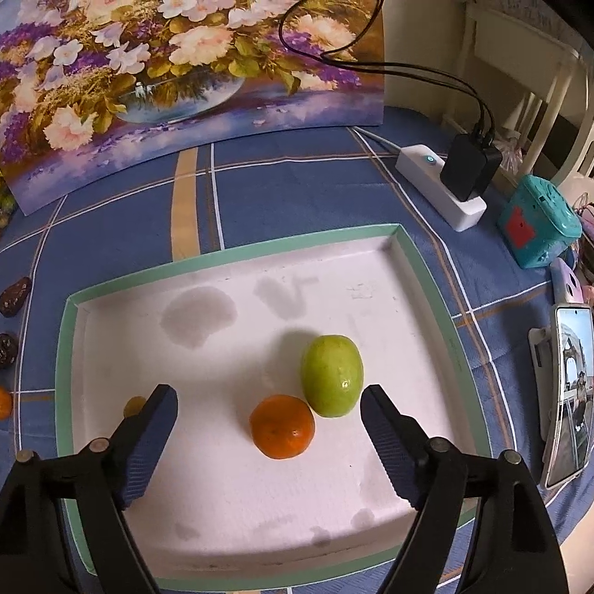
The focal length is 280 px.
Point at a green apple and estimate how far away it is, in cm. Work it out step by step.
Position in the image: (332, 374)
Opposite edges: (300, 376), (363, 376)
Apparent size = 363 − 300 = 63 px
True size ≈ 3.7 cm
Depth = focal length × true size ÷ apparent size = 280 × 3.7 ÷ 63 = 16.4 cm
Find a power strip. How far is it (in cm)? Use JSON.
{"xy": [419, 163], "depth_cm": 24.7}
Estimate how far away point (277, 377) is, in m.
0.190
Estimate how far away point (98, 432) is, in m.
0.179
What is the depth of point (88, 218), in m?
0.281
